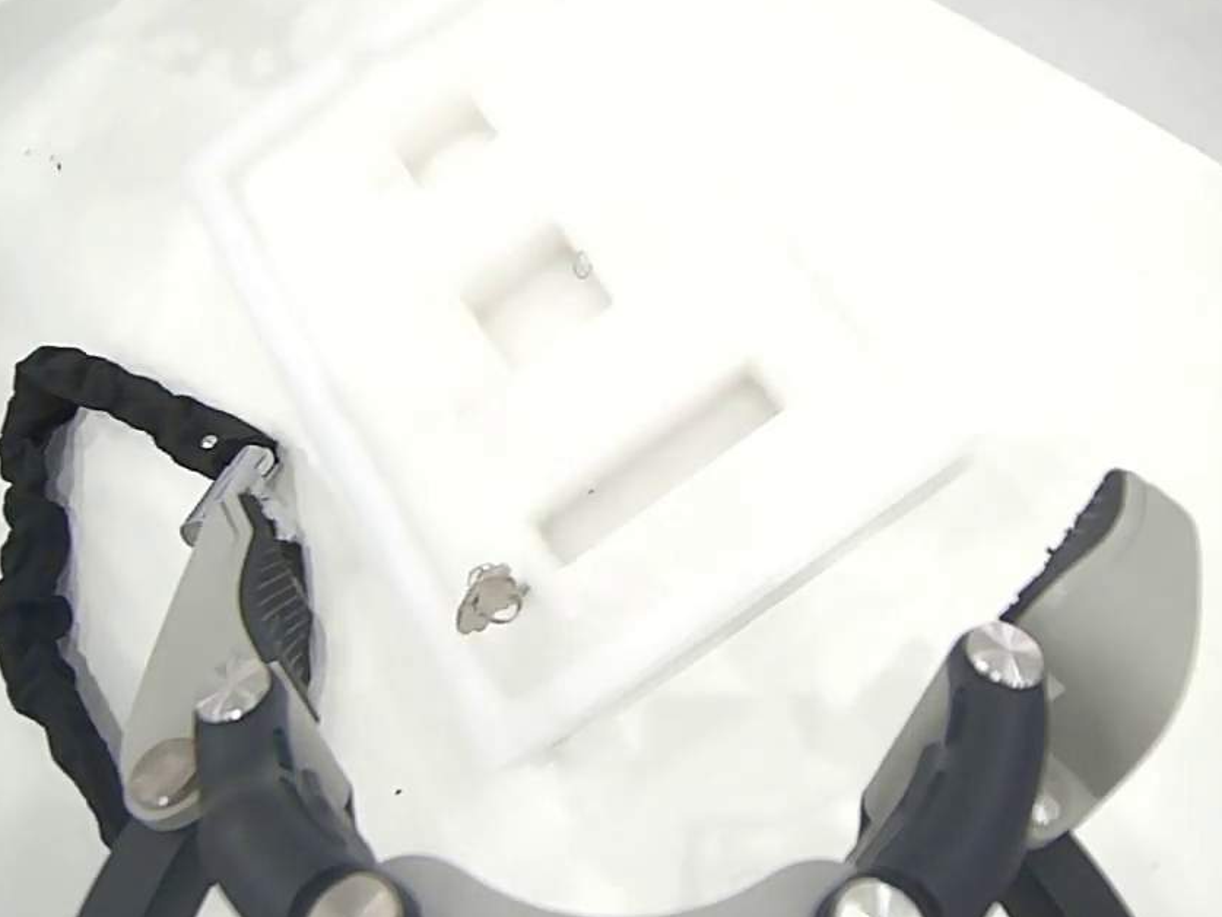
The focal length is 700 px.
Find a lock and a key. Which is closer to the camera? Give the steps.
Lock: pixel (19, 600), depth: about 29.5 cm
Key: pixel (486, 600), depth: about 24.2 cm
Comparison: 24.2 < 29.5
Closer: key
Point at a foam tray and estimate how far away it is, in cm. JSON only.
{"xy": [349, 133], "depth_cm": 31.3}
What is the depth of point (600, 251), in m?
0.280
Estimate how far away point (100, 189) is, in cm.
37.4
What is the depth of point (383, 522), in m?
0.267
